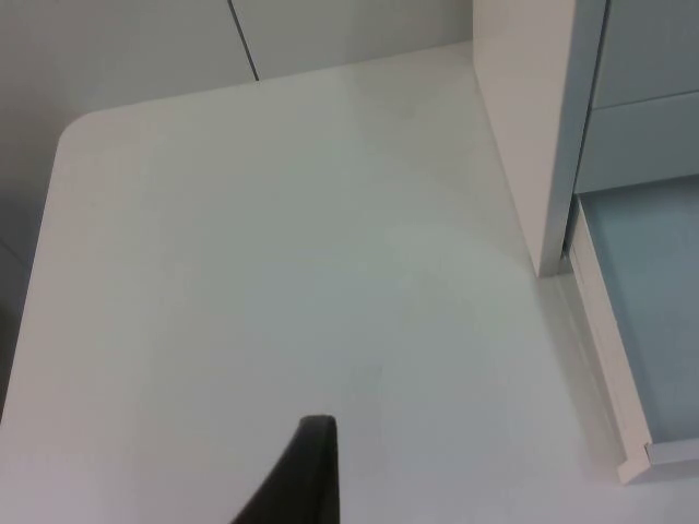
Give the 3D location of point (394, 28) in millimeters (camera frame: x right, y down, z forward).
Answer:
(41, -242, 665)

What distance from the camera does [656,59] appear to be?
1.154 feet

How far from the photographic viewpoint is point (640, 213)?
49.4cm

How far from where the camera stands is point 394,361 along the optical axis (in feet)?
1.66

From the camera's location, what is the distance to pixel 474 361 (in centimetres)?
49.4

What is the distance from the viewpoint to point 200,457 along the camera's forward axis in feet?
1.60

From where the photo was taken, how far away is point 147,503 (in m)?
0.48

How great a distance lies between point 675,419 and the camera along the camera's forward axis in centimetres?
45.0

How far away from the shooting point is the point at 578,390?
471 millimetres

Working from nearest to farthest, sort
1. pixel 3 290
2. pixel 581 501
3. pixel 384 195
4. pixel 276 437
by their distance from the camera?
pixel 581 501 → pixel 276 437 → pixel 384 195 → pixel 3 290

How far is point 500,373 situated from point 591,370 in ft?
0.20

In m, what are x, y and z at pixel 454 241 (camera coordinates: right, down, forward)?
(0.084, -0.027, 0.555)

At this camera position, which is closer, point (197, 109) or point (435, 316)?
point (435, 316)

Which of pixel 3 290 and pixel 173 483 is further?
pixel 3 290

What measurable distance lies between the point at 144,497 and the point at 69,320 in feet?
0.59

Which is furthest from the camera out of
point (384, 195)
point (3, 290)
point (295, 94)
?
point (3, 290)

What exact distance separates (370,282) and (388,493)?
17.0 centimetres

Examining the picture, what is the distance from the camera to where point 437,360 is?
0.50 m

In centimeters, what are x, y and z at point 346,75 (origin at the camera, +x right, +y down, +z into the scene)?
(-0.7, -20.3, 68.7)

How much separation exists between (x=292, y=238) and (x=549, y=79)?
0.889ft

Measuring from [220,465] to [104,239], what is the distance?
0.26 metres

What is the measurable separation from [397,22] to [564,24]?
0.35m

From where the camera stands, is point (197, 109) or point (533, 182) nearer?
point (533, 182)
